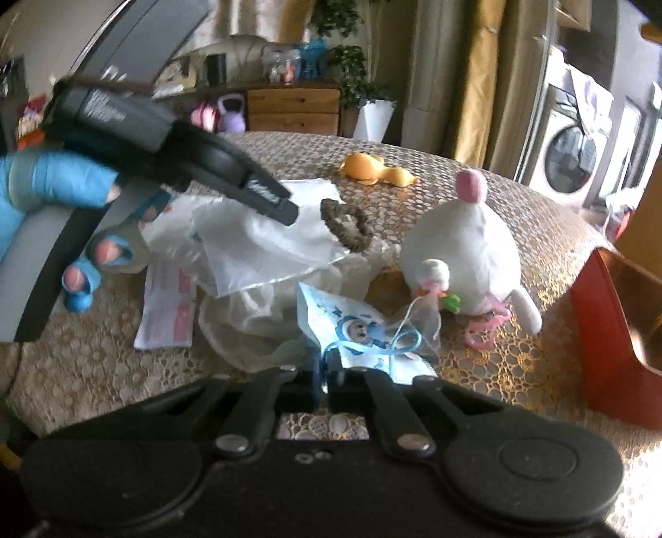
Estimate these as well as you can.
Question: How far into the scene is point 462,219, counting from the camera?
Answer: 20.7cm, roughly.

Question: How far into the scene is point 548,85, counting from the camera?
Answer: 102.2cm, roughly.

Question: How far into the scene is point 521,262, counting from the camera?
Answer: 31.4cm, roughly.

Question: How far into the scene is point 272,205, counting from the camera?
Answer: 15.9cm, roughly.

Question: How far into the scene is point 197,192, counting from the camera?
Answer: 39.4cm, roughly.

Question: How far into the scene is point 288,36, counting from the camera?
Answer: 131.6cm, roughly.

